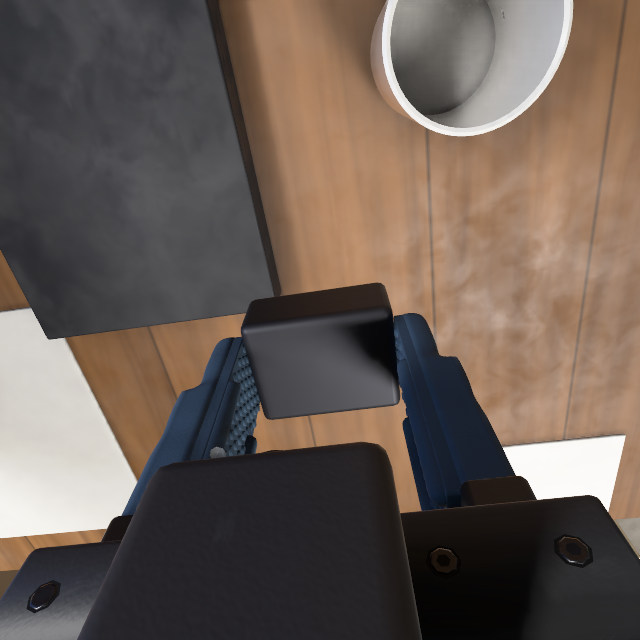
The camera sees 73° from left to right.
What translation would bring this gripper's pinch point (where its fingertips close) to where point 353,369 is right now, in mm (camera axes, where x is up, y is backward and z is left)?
(-3, 7, -10)

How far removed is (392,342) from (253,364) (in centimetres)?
4.9

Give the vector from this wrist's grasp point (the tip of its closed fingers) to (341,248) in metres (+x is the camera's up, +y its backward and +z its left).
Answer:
(0.073, -0.201, -0.017)

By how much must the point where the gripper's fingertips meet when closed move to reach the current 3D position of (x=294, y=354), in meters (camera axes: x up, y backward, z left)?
(0.002, 0.009, 0.010)

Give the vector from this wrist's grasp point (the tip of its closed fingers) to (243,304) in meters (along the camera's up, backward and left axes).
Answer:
(0.026, -0.188, 0.063)

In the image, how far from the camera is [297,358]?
5.86 inches

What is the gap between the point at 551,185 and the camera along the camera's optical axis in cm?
33.1

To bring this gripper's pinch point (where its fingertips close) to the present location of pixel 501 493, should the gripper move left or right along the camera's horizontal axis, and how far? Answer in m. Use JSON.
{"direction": "right", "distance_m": 0.032}

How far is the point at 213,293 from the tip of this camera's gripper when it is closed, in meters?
0.206

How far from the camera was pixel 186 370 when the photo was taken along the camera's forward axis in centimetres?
42.0

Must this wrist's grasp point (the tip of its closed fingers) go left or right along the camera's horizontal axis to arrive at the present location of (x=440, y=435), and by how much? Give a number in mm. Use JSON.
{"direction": "right", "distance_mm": 26}

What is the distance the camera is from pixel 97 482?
0.490 metres

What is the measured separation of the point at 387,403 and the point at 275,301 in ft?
0.182

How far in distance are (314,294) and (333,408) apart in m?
0.043

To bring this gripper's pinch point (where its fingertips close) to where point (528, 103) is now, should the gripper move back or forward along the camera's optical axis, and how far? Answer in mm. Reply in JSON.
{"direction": "forward", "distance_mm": 62}

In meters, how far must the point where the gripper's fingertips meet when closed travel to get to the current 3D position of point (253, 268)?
0.189

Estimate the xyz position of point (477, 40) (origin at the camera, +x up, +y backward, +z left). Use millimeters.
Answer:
(184, -283, -104)

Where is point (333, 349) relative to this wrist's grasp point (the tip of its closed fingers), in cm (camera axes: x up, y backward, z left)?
(0.4, 1.1, -0.3)

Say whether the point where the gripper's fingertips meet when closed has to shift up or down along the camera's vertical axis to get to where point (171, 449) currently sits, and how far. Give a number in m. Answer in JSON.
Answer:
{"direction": "down", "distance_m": 0.018}

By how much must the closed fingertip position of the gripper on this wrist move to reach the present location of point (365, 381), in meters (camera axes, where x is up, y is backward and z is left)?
(-0.008, 0.005, -0.015)
